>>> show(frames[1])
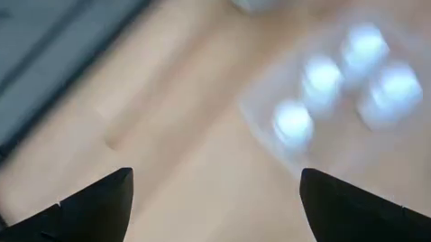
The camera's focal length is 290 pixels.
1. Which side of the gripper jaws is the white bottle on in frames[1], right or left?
right
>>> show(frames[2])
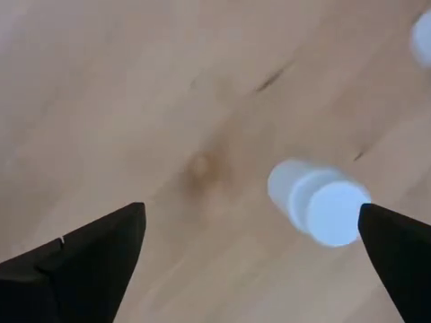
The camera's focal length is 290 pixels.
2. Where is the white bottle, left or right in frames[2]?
right
